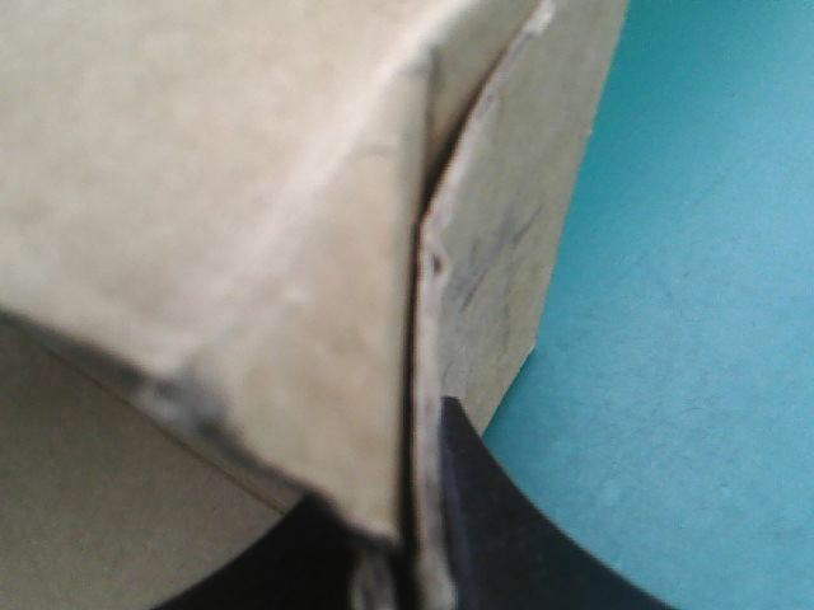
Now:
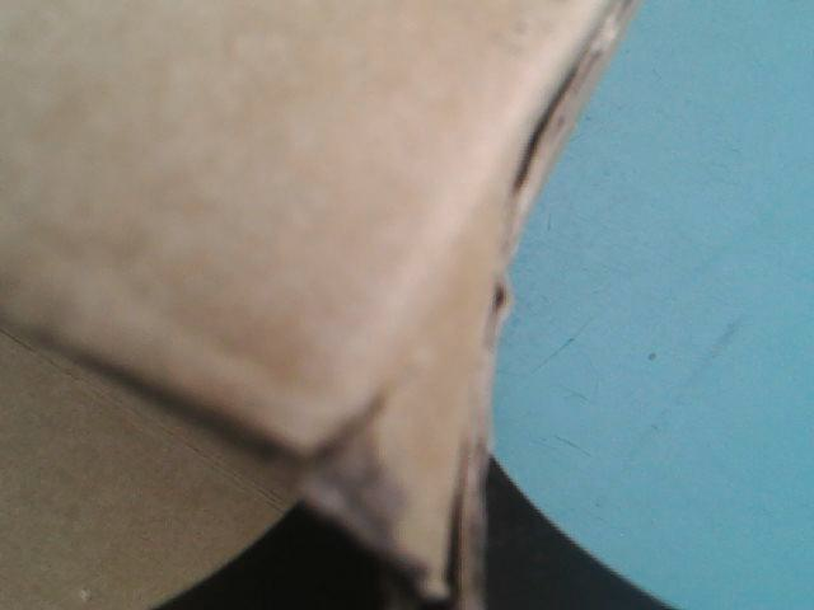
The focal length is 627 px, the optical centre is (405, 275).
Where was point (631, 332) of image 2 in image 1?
out of view
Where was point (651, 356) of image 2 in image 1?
out of view
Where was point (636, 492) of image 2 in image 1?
out of view
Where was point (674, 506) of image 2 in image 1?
out of view
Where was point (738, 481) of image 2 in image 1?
out of view
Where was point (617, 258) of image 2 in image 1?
out of view
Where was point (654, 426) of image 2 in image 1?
out of view
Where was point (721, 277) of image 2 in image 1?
out of view
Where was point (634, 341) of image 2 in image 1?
out of view
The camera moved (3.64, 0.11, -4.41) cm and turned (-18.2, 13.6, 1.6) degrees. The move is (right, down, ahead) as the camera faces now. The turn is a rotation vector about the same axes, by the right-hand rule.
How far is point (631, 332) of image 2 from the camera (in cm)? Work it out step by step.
Same point in image 1: out of view, so can't triangulate
Depth by eye ≈ 29.0 cm
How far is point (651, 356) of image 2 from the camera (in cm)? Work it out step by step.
Same point in image 1: out of view, so can't triangulate
Depth by eye ≈ 29.0 cm
